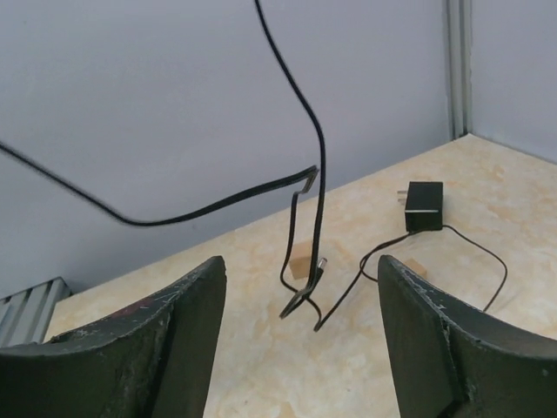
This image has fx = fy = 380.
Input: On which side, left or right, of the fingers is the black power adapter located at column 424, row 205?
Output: right
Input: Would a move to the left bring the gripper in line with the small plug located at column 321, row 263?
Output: no
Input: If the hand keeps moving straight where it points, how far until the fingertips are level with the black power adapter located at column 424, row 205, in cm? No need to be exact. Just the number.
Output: 22
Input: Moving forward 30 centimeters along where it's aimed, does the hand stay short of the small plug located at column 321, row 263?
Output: no
